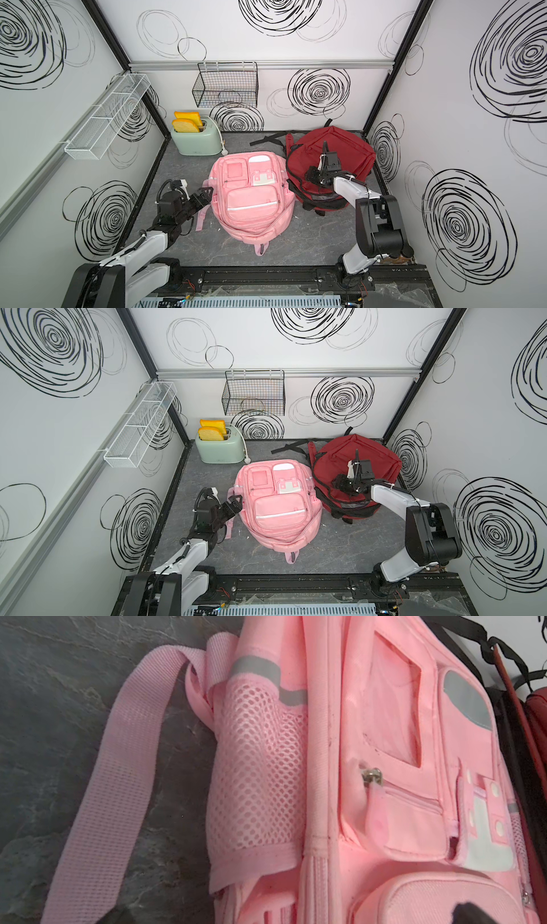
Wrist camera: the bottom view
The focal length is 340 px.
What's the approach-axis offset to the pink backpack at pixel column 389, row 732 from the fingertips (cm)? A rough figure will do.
roughly 14 cm
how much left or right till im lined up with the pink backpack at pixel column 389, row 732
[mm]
right by 64 mm
